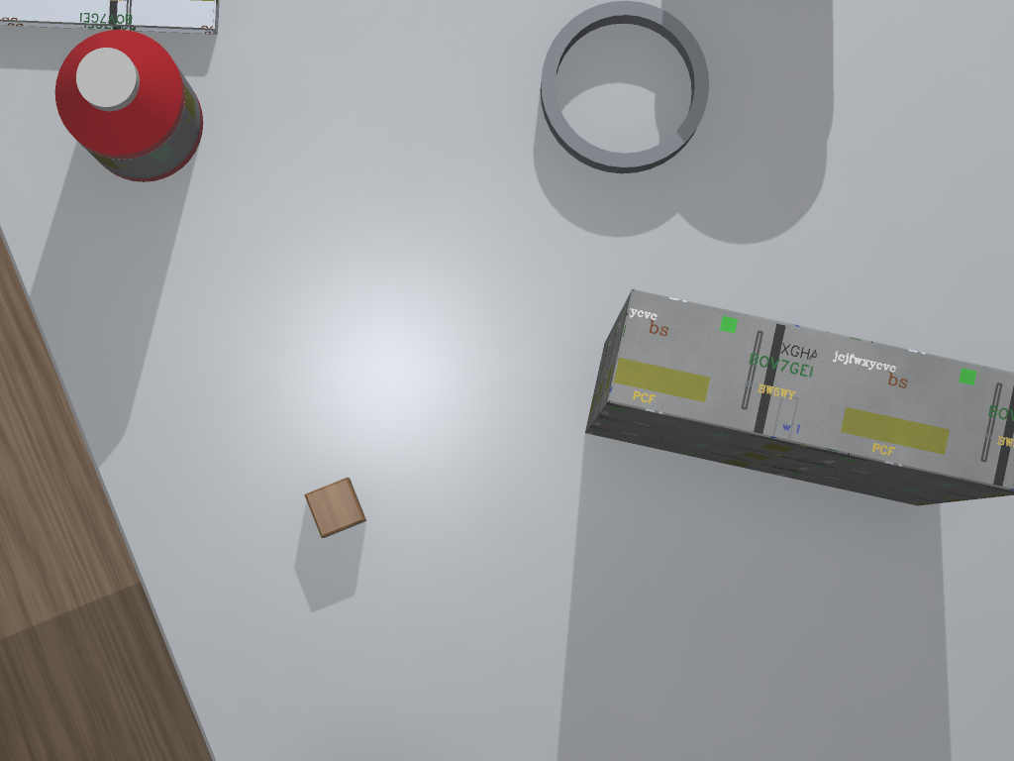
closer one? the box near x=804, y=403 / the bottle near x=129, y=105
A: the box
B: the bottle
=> A: the box
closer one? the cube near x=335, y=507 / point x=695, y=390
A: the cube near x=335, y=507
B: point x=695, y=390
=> B: point x=695, y=390
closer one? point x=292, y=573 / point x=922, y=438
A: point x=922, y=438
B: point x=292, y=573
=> A: point x=922, y=438
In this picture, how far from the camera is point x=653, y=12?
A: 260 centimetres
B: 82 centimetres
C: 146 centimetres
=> C: 146 centimetres
